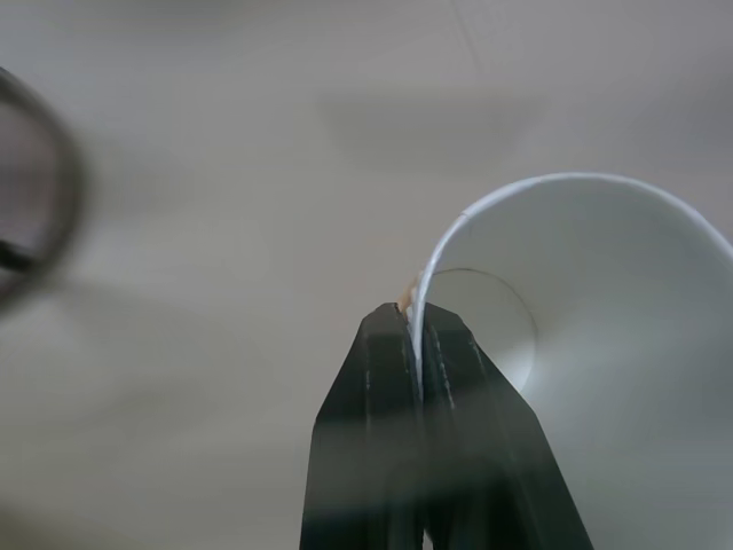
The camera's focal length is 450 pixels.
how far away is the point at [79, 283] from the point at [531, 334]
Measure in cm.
A straight line from the point at [531, 334] to the point at [79, 283] would be 17.1 centimeters long.

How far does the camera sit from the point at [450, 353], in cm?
From the lens, the point at [450, 353] is about 7.0 centimeters away.

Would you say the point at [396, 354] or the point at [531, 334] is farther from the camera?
Checking the point at [396, 354] against the point at [531, 334], the farther from the camera turns out to be the point at [531, 334].

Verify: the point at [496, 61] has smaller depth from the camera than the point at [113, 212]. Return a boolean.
false

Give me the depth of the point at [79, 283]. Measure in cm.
By my estimate, the point at [79, 283] is 17.8 centimeters from the camera.

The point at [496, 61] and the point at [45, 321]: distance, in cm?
Measured in 3D, the distance from the point at [496, 61] to the point at [45, 321] is 26.0 centimeters.

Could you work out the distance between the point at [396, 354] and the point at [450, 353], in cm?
The straight-line distance between the point at [396, 354] and the point at [450, 353] is 0.8 centimeters.

